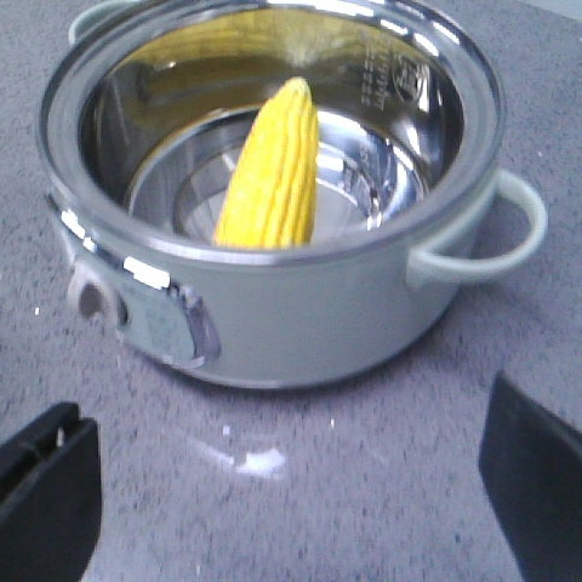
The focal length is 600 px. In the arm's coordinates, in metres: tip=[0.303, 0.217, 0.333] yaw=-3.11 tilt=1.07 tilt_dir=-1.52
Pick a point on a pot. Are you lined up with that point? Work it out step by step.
Pot: pixel (159, 87)
Spot straight below the gripper: below the image
Gap right in the image ≈ -0.080 m
Gap up in the image ≈ 0.290 m
Image right, in the arm's axes = (cos(yaw), sin(yaw)) = (cos(-3.11), sin(-3.11)) = (-1.000, -0.032)
Image up, in the arm's axes = (-sin(yaw), cos(yaw)) = (0.032, -1.000)
Move = gap right × image right + gap up × image up = -0.080 × (-1.000, -0.032) + 0.290 × (0.032, -1.000) = (0.089, -0.287) m
Goal = tip + move = (0.303, 0.217) + (0.089, -0.287) = (0.392, -0.070) m
Length of the move = √(0.089² + (-0.287)²) = 0.300 m
Lined up (within 0.02 m)? 0.300 ≥ 0.02, so no
